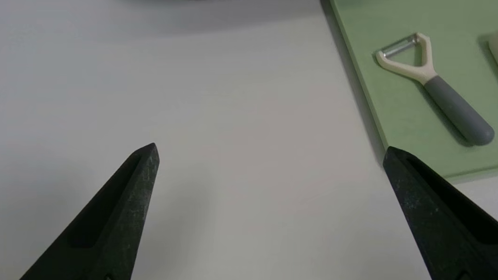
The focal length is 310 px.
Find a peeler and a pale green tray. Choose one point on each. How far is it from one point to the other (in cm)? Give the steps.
Peeler: at (472, 126), depth ~ 29.2 cm
Pale green tray: at (458, 19), depth ~ 36.2 cm
Difference across the image ~ 14.3 cm
Depth difference = 36.2 - 29.2 = 7.0 cm
Total distance = sqrt(difference across the image**2 + depth difference**2) = sqrt(14.3**2 + 7.0**2) = 15.9 cm
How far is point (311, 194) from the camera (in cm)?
28.0
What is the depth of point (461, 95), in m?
0.325
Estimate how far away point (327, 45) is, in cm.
33.8
